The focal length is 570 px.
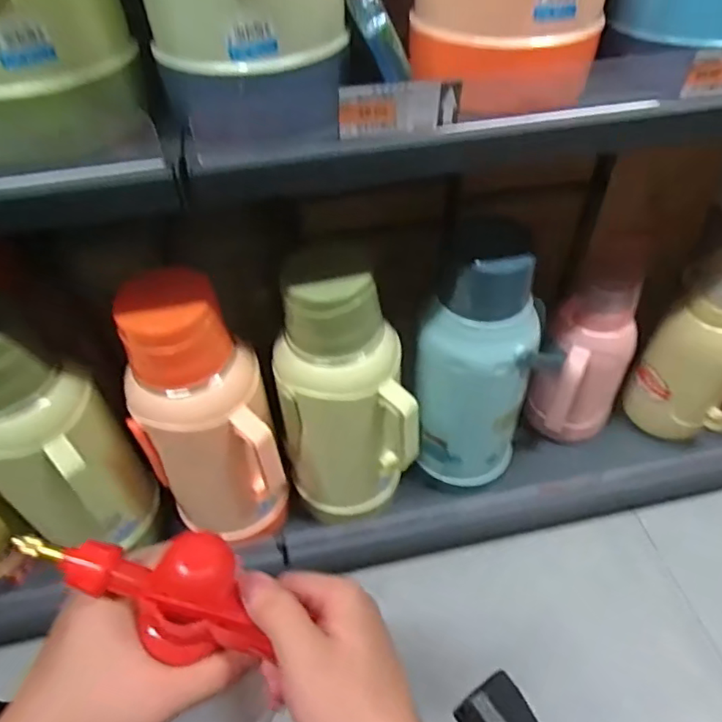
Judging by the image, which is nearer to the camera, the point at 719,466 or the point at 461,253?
the point at 461,253

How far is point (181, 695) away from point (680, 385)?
2.499ft

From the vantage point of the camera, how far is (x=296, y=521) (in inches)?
31.19

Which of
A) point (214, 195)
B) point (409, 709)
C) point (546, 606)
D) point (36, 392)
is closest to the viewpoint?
point (409, 709)

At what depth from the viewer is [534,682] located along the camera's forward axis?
762 millimetres

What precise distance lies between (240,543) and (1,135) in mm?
512

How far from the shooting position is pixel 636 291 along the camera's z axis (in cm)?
72.1

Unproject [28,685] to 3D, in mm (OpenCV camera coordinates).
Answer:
(-168, 164, 288)

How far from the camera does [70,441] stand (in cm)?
59.8

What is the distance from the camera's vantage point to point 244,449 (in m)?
0.650

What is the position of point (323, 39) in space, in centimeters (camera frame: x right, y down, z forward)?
(-2.8, -24.1, 42.8)

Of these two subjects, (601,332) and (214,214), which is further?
(601,332)

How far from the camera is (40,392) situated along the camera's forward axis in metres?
0.577

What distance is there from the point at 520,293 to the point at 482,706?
1.436ft

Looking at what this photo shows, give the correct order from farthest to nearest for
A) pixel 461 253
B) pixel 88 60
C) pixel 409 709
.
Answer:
pixel 461 253
pixel 88 60
pixel 409 709

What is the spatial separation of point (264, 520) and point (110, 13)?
56.9 centimetres

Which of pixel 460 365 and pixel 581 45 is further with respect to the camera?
pixel 460 365

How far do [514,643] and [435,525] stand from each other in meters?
0.190

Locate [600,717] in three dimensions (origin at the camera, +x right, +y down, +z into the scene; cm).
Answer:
(31.5, 47.0, 75.2)

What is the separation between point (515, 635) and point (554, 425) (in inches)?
11.90

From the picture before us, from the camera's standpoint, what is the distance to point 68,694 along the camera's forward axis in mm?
281

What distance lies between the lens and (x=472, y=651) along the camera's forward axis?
782 mm

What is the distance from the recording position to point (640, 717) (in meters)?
0.752
